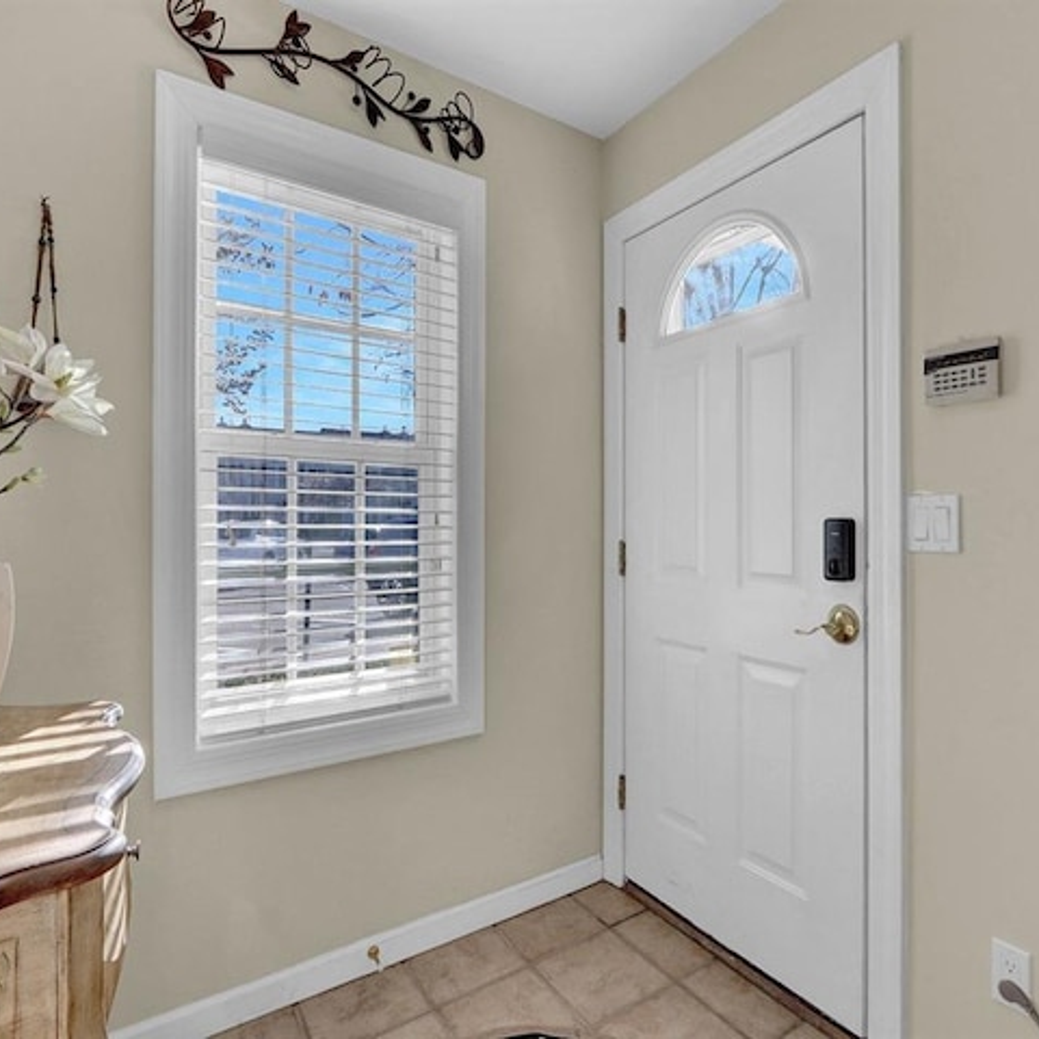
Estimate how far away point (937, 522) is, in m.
1.465
